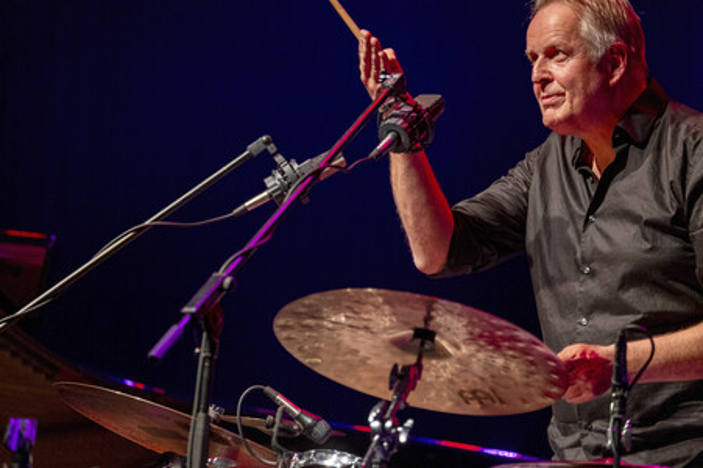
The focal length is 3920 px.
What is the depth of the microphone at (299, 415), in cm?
635.0
